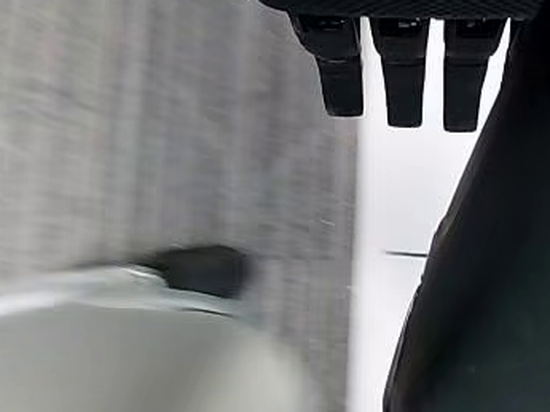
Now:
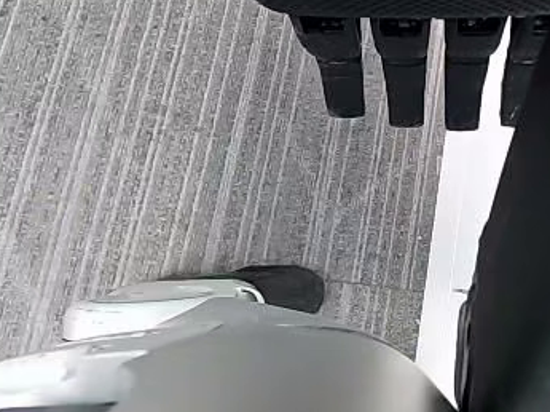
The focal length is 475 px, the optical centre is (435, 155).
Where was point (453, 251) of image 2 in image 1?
[378, 214]
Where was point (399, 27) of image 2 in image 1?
on the gripper
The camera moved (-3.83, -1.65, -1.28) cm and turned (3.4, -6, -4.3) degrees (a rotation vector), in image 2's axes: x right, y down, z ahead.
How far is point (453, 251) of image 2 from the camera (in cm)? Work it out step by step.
Same point in image 1: (378, 214)
Lens distortion: small
Corrected for the turn = (378, 214) rotated by (-3.4, 6, 4.3) degrees = (422, 240)
Shift in x = 422 - 453 = -31 px
Pixels from centre = 422 - 435 = -13 px
Depth = (focal length × move right - pixels from centre × move ahead) / shift = (475 × (-3.83) - (-13) × (-1.28)) / (-31) = (-1819.25 - 16.64) / (-31) = -1835.89 / (-31) = 59.2 cm
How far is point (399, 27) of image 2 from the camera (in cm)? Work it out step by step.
Same point in image 1: it moves with the camera, so can't triangulate
Depth ≈ 11.9 cm
